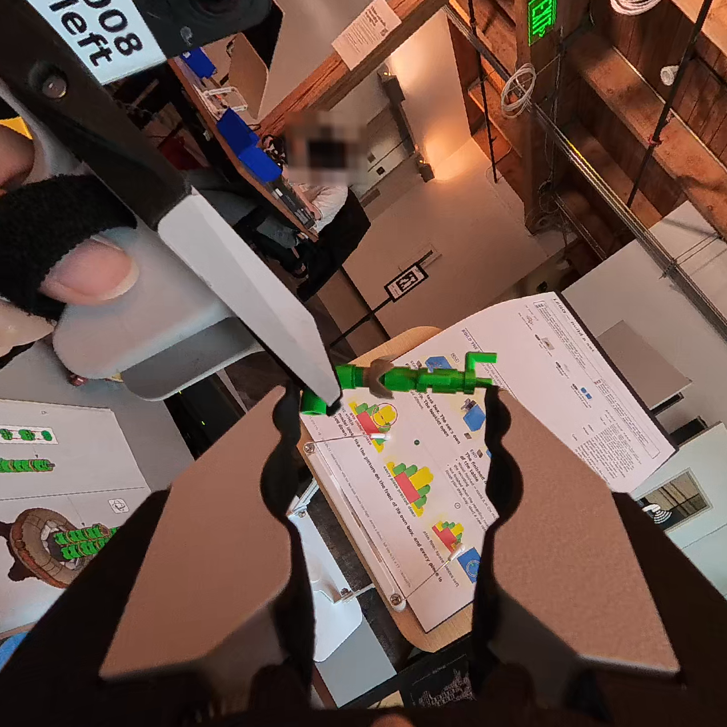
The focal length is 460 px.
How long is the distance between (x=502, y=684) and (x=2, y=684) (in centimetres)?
6.5

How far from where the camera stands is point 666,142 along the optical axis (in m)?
3.81

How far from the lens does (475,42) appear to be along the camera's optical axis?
16.662 feet

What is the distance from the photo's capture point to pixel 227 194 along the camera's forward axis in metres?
2.69

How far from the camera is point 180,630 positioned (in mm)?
63

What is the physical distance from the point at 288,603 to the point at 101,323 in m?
0.10

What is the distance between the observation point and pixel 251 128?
8.144 feet

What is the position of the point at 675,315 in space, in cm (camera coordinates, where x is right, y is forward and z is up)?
(288.2, 409.2, 40.5)

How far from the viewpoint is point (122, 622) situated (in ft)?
0.21

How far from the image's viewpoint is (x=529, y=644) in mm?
60

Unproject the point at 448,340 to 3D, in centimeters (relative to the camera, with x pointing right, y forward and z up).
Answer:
(10.9, 57.4, 2.2)

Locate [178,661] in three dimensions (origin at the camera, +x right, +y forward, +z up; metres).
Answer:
(-0.025, 0.059, -0.041)

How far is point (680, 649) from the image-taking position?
55mm

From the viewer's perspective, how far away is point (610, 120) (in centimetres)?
473.2

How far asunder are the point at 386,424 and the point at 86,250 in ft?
1.43
